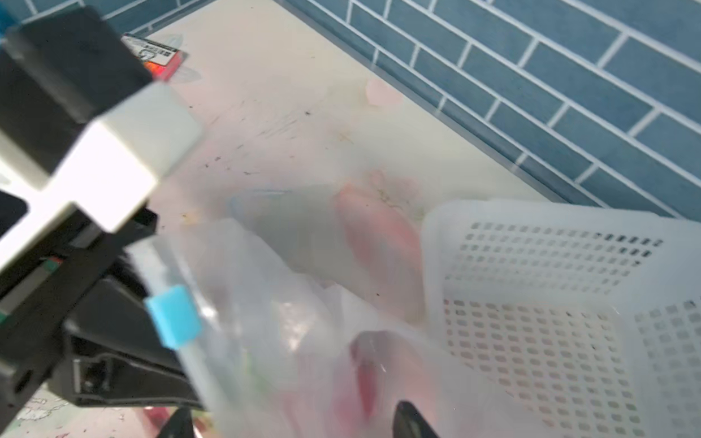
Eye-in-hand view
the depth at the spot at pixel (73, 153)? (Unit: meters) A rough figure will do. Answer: The camera is separated from the spot at pixel (73, 153) by 0.08 m.
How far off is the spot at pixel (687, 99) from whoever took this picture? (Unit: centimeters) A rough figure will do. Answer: Seen from the camera, the spot at pixel (687, 99) lies at a depth of 39 cm.
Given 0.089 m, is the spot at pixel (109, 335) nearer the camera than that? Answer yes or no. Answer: No
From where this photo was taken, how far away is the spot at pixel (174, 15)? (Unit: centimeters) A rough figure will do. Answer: The z-distance from the camera to the spot at pixel (174, 15) is 62 cm.
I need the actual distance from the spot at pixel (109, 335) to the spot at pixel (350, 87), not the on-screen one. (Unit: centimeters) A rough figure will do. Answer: The segment joining the spot at pixel (109, 335) and the spot at pixel (350, 87) has a length of 48 cm.
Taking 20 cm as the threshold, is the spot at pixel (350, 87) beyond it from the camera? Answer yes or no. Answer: Yes
